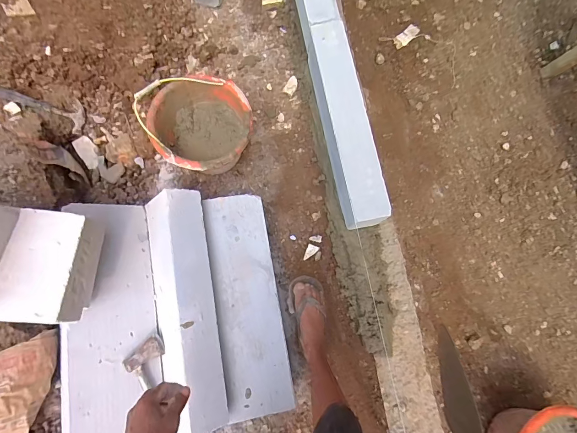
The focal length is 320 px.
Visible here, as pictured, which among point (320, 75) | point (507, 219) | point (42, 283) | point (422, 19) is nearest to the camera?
point (42, 283)

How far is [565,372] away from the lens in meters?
0.913

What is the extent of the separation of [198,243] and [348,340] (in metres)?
0.515

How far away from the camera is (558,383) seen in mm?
904

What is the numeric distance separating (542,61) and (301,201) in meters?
0.944

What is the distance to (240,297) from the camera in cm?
85.8

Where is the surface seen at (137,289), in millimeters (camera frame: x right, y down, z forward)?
(-391, 188, 817)

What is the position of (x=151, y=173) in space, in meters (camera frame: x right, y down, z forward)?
(-0.443, -0.138, 1.019)

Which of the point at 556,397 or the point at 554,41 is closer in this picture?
the point at 556,397

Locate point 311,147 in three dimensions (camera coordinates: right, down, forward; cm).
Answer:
(7.6, -22.5, 103.9)

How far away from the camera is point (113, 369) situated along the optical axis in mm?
737

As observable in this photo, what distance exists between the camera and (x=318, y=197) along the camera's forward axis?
1.010 metres

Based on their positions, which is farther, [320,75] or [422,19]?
[422,19]

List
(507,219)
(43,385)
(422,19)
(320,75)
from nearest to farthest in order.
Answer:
(43,385) → (320,75) → (507,219) → (422,19)

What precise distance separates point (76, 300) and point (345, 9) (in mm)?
1200

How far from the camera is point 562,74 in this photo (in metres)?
1.025

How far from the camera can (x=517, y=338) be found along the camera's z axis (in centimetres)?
93.0

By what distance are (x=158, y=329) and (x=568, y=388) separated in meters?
1.153

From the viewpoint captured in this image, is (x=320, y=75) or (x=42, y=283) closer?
(x=42, y=283)

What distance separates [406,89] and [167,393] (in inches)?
42.64

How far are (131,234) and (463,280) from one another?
0.974m

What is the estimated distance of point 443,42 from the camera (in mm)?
1085

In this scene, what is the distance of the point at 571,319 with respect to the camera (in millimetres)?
937
